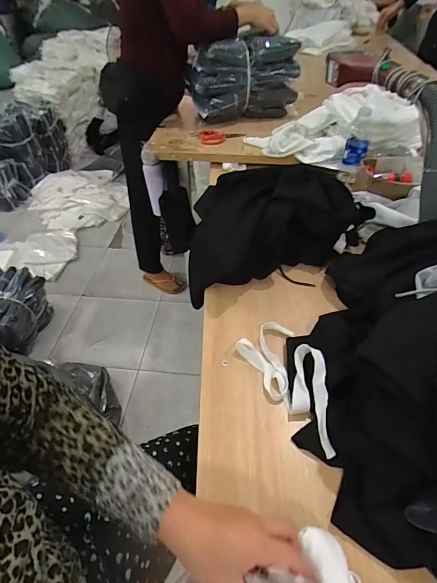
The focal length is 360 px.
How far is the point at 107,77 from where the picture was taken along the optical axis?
1.15 meters

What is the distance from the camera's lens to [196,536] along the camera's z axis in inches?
12.78

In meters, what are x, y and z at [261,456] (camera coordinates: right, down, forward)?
(0.059, 0.227, 0.495)

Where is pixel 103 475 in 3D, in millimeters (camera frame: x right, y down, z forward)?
(-110, 175, 343)

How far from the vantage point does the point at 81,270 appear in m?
1.88

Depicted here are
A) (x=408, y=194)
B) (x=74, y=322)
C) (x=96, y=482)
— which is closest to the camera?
(x=96, y=482)

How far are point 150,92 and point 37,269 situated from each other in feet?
3.51

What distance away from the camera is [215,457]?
491mm

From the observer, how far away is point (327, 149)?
1.05 meters

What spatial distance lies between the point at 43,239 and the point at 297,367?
1793mm

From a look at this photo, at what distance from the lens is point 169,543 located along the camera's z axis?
0.33 metres

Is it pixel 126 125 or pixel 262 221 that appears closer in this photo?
pixel 262 221

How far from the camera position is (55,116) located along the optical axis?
230.3 centimetres

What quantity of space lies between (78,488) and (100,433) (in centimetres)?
5.2

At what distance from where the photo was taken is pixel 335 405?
50.5 cm

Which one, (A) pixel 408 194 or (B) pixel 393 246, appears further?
(A) pixel 408 194

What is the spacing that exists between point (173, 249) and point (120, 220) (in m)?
0.86

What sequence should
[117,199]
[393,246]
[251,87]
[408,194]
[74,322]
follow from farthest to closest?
[117,199] → [74,322] → [251,87] → [408,194] → [393,246]

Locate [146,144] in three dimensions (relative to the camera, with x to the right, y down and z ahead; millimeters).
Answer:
(-219, -446, 1094)

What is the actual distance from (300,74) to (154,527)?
1.42m

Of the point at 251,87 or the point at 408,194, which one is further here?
the point at 251,87

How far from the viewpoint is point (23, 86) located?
2.21 meters

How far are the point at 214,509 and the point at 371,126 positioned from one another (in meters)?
0.98
